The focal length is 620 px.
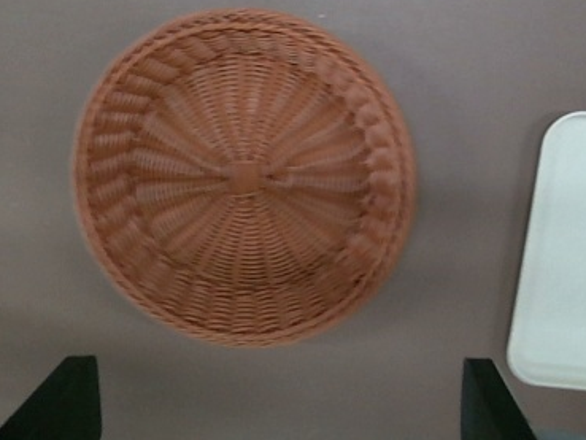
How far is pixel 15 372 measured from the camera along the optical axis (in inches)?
25.74

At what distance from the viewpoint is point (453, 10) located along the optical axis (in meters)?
0.523

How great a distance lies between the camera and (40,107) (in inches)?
22.88

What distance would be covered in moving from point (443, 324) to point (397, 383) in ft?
0.249

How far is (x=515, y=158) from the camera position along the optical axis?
551mm

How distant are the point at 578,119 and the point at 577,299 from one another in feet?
0.562

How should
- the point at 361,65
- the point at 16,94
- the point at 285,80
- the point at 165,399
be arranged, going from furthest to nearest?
1. the point at 165,399
2. the point at 16,94
3. the point at 285,80
4. the point at 361,65

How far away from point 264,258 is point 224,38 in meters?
0.203

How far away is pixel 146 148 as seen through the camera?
56.7cm

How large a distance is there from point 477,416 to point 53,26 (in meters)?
0.546

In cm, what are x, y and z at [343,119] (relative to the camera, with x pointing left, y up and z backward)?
(-4.6, 8.9, -54.2)

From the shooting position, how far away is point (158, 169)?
22.55 inches

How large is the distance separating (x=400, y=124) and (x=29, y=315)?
1.356 ft

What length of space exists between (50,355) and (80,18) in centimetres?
33.3

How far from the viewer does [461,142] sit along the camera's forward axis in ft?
1.811

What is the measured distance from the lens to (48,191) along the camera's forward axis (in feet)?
1.974

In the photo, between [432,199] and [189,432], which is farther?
[189,432]

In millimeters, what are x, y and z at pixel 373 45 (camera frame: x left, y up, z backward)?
(-73, 157, -538)

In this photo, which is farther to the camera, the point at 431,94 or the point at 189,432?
the point at 189,432

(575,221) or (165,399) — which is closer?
(575,221)

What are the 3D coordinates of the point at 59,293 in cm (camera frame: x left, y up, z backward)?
(22.8, -7.0, -62.7)

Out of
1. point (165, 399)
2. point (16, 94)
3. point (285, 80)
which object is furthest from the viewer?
point (165, 399)

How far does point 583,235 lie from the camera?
0.561 m
